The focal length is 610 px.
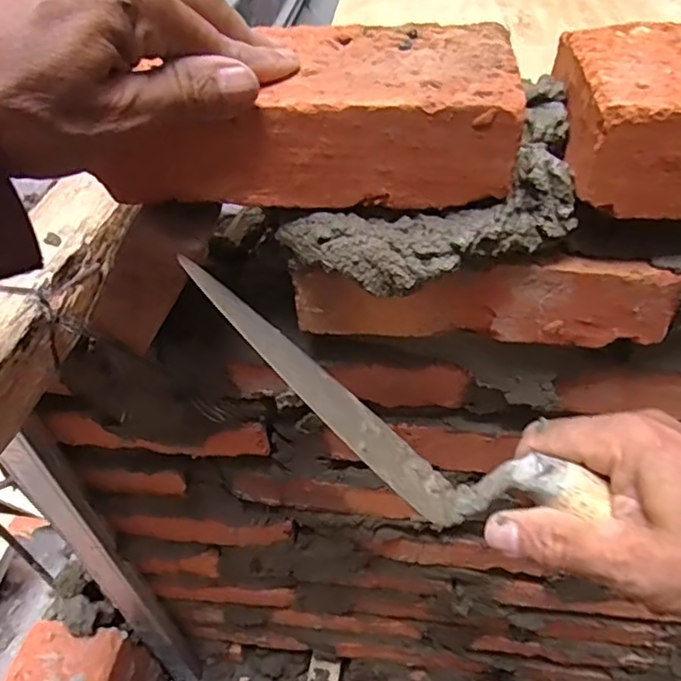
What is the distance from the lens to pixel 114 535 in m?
0.533

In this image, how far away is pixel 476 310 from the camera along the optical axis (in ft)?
1.005

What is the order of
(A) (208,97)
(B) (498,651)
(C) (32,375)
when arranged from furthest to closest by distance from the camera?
(B) (498,651) → (C) (32,375) → (A) (208,97)

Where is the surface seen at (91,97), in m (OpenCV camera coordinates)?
(-0.081, -0.079, 0.199)

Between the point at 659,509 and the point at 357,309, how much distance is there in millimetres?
162

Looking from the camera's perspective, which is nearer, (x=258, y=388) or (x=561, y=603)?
(x=258, y=388)

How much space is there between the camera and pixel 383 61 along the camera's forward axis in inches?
10.70

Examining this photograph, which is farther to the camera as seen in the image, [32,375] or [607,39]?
[32,375]

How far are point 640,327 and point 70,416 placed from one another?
355 millimetres

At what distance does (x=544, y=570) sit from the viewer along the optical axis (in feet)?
1.659

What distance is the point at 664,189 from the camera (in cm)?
25.0

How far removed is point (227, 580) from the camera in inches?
23.17

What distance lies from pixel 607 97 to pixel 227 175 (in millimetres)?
157

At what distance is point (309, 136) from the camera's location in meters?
0.250

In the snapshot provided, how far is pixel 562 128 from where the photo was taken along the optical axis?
10.87 inches

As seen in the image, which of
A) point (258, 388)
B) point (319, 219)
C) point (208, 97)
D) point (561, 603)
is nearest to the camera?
point (208, 97)

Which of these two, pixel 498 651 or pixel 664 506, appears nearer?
pixel 664 506

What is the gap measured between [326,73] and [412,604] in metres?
0.503

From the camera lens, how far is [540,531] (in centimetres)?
25.5

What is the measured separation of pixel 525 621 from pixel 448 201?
0.476 metres

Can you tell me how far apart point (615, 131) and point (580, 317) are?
0.319ft

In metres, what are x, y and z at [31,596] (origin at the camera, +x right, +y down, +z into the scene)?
(-0.377, 0.312, 0.742)

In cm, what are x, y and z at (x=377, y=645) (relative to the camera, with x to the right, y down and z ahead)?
(4.2, 34.8, 69.3)
